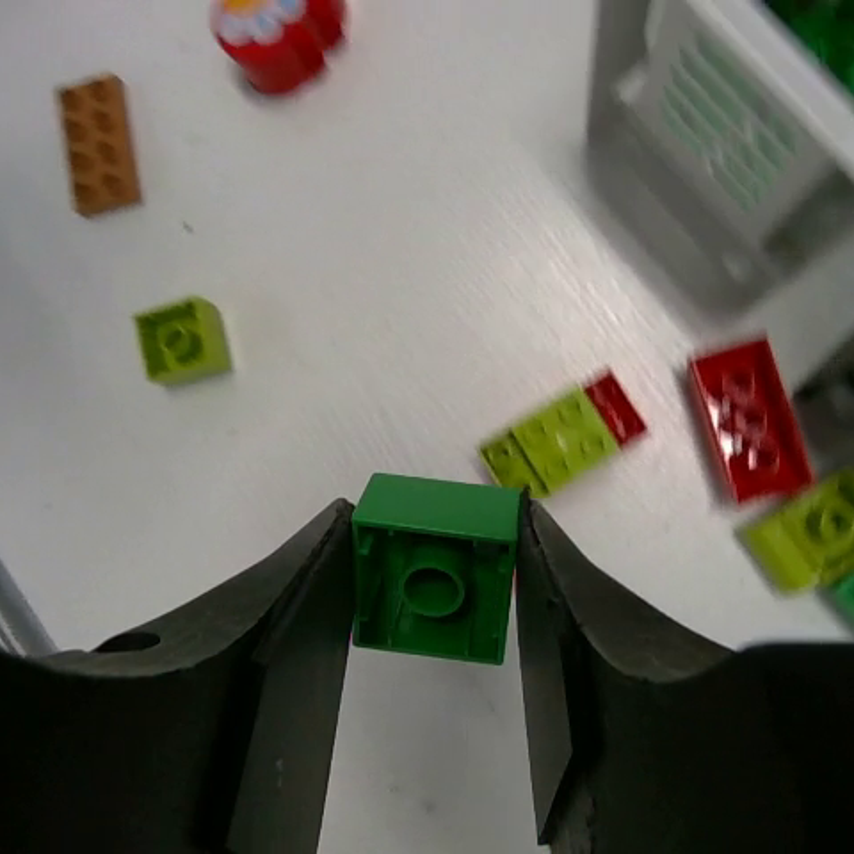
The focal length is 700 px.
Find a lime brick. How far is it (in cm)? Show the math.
Location: (835, 525)
Edges: (799, 499), (844, 574)
Apparent size = √((844 − 799)² + (574 − 499)²) = 87 px
Actual size ≈ 3.3 cm
Depth = focal length × actual size ÷ apparent size = 700 × 3.3 ÷ 87 = 26.6 cm
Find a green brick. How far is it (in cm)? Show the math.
Location: (436, 541)
Edges: (421, 654), (440, 480)
Apparent size = √((440 − 421)² + (654 − 480)²) = 175 px
Actual size ≈ 3.5 cm
Depth = focal length × actual size ÷ apparent size = 700 × 3.5 ÷ 175 = 14.0 cm
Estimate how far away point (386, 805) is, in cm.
31.1
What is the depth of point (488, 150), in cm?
31.8
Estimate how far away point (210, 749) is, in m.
0.061
